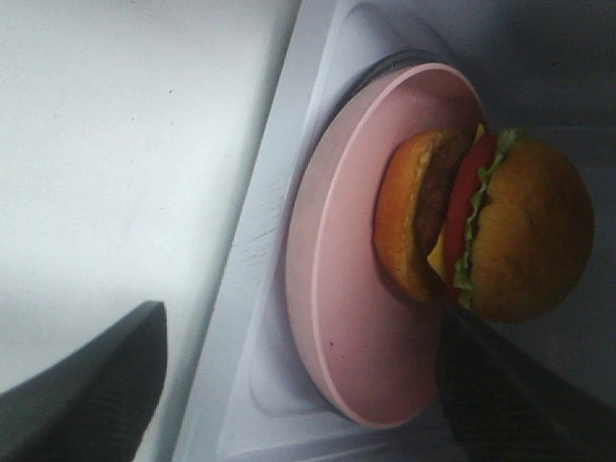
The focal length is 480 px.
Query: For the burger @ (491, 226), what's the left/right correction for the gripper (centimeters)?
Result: 9.5 to the right
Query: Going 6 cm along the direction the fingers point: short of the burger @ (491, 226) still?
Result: Yes.
